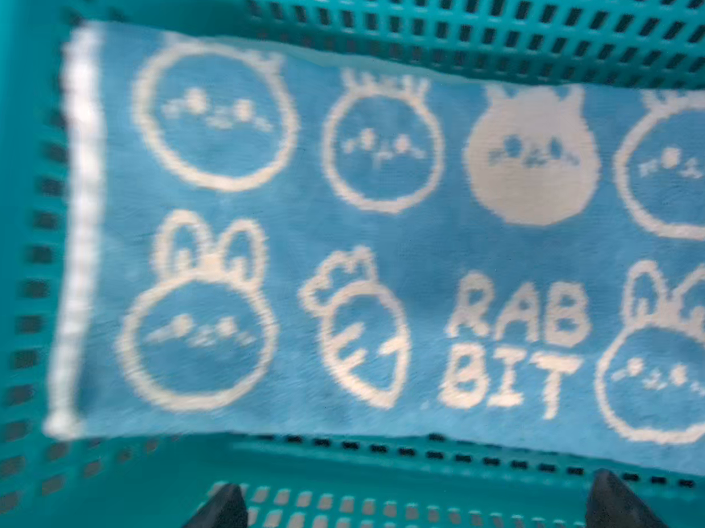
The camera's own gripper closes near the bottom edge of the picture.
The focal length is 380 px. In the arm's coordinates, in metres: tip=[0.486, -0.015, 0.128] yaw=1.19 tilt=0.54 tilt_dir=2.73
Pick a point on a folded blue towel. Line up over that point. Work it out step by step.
Folded blue towel: at (383, 252)
Where the gripper would land: (394, 435)
Error right in the picture ≈ -0.003 m
Error up in the picture ≈ 0.068 m
Picture right, in the arm's axes = (cos(yaw), sin(yaw)) = (cos(1.19), sin(1.19)) = (0.372, 0.928)
Picture up, in the arm's axes = (-sin(yaw), cos(yaw)) = (-0.928, 0.372)
Move = error right × picture right + error up × picture up = -0.003 × (0.372, 0.928) + 0.068 × (-0.928, 0.372) = (-0.064, 0.023) m
Target = tip + move = (0.486, -0.015) + (-0.064, 0.023) = (0.422, 0.008) m
Distance to move = √((-0.064)² + 0.023²) = 0.068 m
Already lined up (within 0.02 m)? 0.068 ≥ 0.02, so no
